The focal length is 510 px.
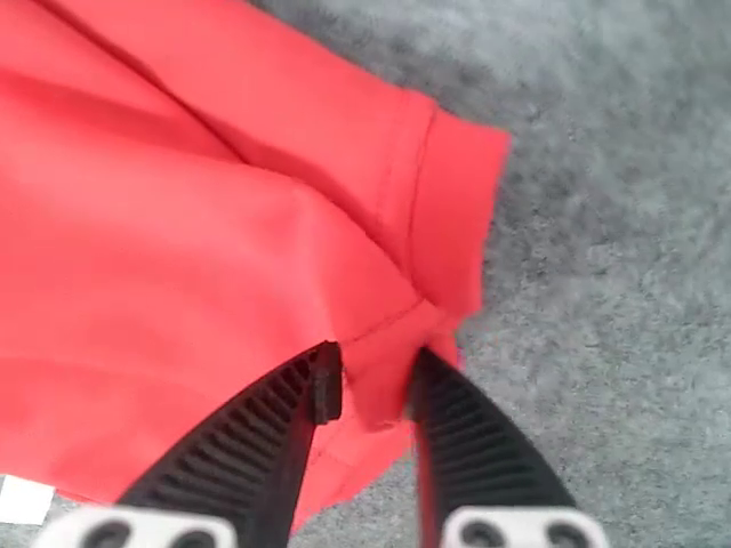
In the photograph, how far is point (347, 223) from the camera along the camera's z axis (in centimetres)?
13.0

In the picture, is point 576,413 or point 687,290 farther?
point 576,413

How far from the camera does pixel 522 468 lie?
0.088 m

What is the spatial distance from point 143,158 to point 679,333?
0.532 feet

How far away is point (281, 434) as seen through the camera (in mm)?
99

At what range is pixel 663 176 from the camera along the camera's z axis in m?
0.139

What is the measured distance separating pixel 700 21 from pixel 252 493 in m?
0.141

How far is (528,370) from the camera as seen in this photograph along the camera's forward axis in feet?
0.552

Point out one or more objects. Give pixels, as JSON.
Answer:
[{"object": "red shirt", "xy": [173, 228]}]

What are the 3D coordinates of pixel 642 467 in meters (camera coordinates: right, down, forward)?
(0.096, 0.070, 0.186)

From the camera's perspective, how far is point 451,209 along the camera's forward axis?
130mm

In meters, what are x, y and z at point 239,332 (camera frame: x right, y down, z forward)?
(-0.040, 0.017, 0.151)

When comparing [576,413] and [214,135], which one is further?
[576,413]

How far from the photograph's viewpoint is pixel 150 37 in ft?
0.397

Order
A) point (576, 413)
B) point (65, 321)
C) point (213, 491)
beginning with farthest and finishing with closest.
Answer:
point (576, 413) > point (65, 321) > point (213, 491)

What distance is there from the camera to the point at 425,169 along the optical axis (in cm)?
12.5

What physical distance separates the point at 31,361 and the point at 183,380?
45 mm

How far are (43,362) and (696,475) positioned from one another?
22.4cm
